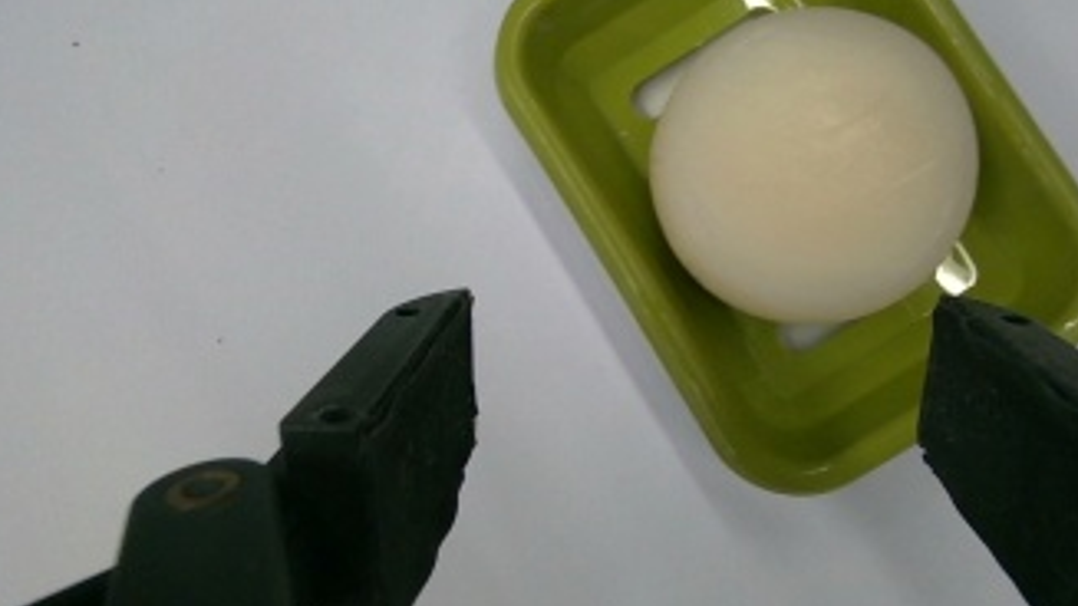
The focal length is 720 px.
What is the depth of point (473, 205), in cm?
19.2
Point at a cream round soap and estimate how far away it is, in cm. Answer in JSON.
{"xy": [812, 159], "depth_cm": 13.8}
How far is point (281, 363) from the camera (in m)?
0.20
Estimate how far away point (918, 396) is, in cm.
15.3
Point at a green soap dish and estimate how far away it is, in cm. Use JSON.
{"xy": [591, 37], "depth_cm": 17.4}
